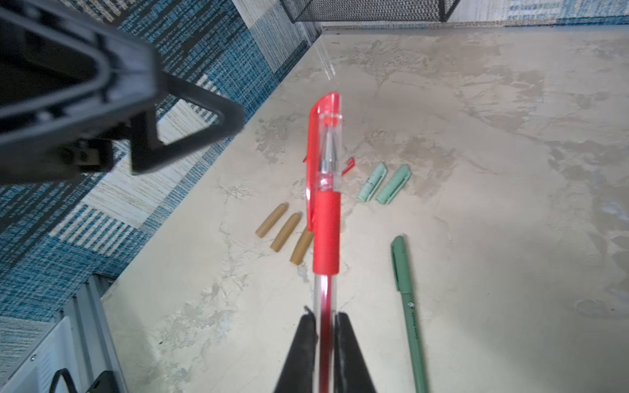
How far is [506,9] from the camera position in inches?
15.01

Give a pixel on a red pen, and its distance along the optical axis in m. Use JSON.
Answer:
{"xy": [326, 236], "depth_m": 0.092}

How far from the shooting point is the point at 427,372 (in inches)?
8.69

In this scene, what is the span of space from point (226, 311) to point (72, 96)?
1.058 feet

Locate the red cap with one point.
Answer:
(325, 125)

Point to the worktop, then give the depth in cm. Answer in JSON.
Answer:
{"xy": [510, 240], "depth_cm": 23.9}

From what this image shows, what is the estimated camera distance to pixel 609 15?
1.042ft

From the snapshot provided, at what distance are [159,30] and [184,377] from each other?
1.725 feet

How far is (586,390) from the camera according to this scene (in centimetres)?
17.6

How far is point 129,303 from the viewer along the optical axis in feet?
1.419

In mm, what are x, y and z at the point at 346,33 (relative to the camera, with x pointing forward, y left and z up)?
(565, -75, 355)

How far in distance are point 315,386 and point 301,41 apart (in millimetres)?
739

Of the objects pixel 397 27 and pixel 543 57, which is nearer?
pixel 543 57

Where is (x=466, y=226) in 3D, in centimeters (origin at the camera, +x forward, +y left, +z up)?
(26.3, -16.4, -3.0)

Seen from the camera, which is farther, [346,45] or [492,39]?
[346,45]

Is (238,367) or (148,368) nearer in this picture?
(238,367)

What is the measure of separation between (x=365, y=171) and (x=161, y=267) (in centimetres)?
37.9

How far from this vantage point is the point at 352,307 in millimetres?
275

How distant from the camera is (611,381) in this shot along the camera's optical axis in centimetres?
17.3

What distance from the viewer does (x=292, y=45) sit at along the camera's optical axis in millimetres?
652
